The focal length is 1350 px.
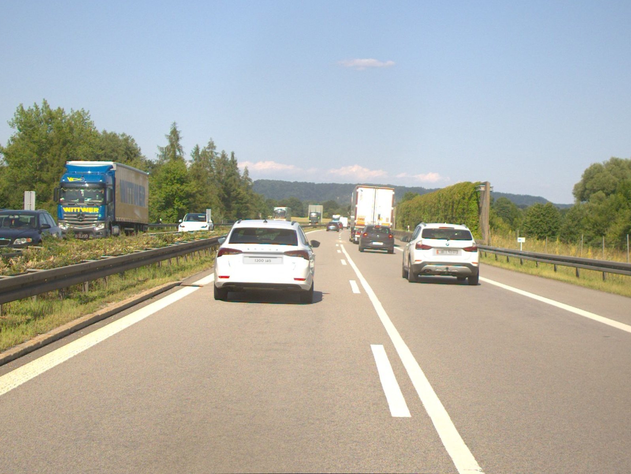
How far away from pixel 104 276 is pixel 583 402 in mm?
11611

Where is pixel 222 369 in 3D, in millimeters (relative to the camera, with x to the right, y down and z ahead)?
(-915, 1293, 13291)

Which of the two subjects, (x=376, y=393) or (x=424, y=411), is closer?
(x=424, y=411)

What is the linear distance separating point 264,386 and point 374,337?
5300 millimetres

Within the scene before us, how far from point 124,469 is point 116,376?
4560 millimetres

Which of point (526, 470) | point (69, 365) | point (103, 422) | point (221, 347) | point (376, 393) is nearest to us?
point (526, 470)

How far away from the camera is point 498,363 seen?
14.4 m

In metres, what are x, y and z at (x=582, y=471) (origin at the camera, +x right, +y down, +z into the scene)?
(1.63, 1.42, 8.26)

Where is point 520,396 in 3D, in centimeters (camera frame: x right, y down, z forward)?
(178, 137, 1171)

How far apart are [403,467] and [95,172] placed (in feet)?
204

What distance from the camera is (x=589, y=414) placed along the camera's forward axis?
10.7 m

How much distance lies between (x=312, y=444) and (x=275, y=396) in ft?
7.79

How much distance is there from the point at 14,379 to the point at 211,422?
296 centimetres

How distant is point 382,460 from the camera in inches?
335

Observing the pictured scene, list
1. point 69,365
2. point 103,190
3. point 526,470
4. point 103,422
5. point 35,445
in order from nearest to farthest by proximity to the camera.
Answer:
point 526,470 < point 35,445 < point 103,422 < point 69,365 < point 103,190

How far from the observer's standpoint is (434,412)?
10.6 metres

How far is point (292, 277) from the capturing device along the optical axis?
21381 mm

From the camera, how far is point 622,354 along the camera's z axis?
15.8 metres

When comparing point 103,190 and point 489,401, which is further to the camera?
point 103,190

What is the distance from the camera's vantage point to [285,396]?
11.4 meters

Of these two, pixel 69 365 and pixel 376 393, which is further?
pixel 69 365

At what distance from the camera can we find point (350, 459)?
8.60 m

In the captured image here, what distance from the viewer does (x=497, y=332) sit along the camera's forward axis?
18.4 metres
